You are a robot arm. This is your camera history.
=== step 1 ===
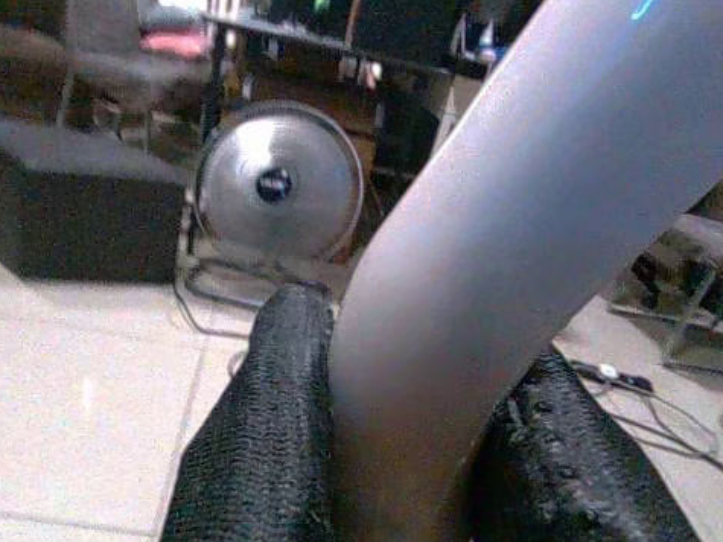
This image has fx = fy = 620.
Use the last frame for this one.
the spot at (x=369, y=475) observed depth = 7.1 cm
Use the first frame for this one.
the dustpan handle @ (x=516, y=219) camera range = 6.1 cm
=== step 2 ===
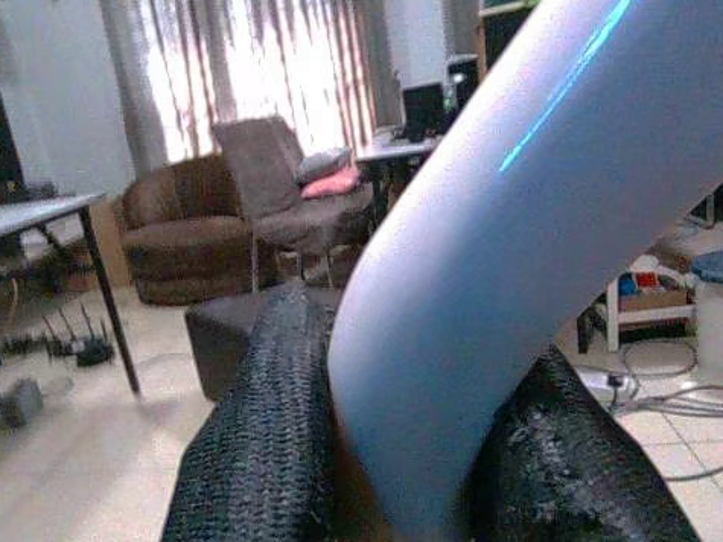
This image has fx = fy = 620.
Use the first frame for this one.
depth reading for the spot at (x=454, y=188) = 6.4 cm
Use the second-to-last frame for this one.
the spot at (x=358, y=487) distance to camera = 7.2 cm
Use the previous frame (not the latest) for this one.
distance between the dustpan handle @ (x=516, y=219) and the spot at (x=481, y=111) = 1.3 cm
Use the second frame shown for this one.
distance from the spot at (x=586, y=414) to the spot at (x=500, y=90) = 3.5 cm
